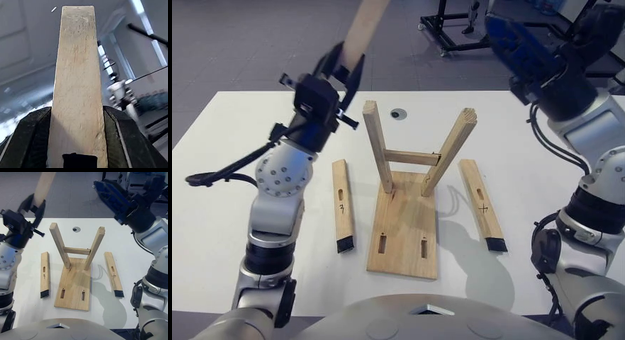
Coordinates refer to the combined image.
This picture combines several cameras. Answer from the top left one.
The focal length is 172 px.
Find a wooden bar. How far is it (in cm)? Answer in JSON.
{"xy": [77, 67], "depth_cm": 10.4}
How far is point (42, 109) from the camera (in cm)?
8.7
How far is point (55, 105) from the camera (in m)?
0.09
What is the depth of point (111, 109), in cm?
8.9
